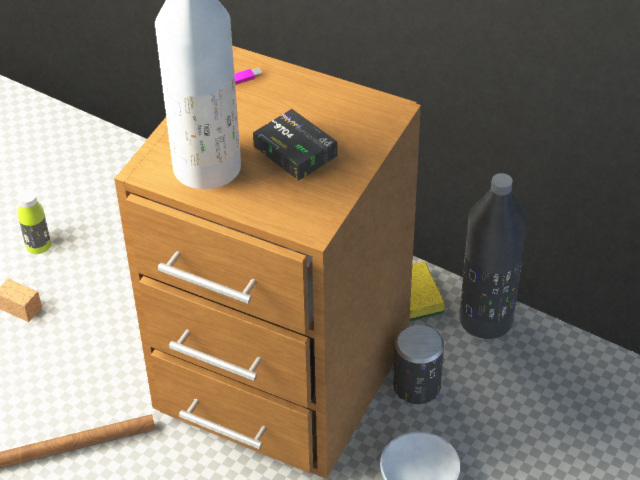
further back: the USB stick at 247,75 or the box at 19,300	box
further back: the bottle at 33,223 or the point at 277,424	bottle at 33,223
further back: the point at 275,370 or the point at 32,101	point at 32,101
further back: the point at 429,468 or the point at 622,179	point at 622,179
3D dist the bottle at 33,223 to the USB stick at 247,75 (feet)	1.9
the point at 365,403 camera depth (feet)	7.0
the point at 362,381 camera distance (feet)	6.8
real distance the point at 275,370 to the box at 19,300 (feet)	1.8
